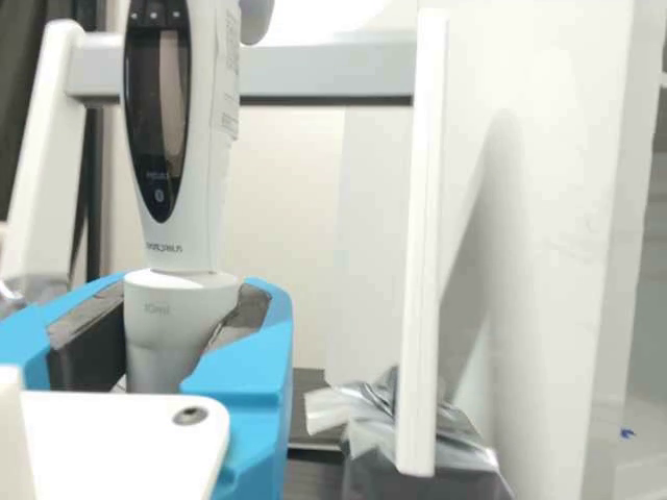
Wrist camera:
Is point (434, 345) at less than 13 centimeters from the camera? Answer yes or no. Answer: No
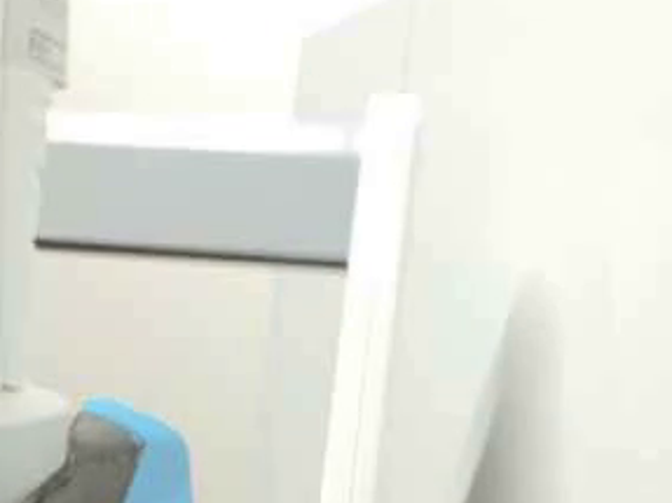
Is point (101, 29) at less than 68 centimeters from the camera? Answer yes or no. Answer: No
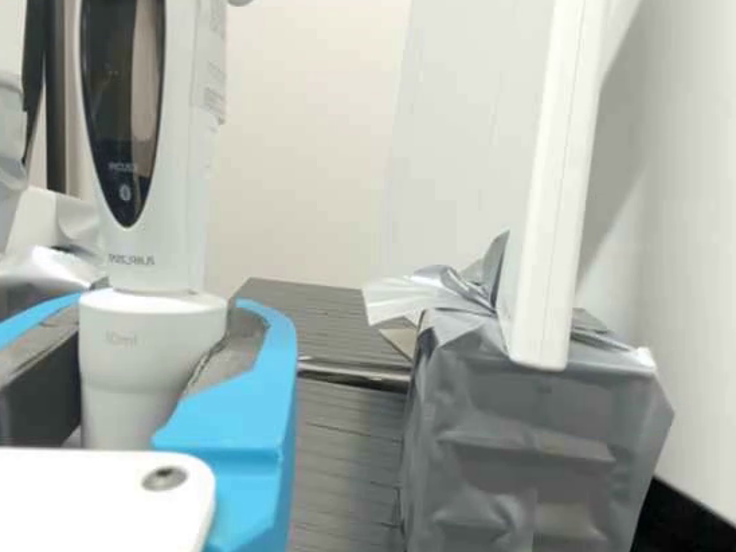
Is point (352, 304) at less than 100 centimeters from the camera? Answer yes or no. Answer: Yes
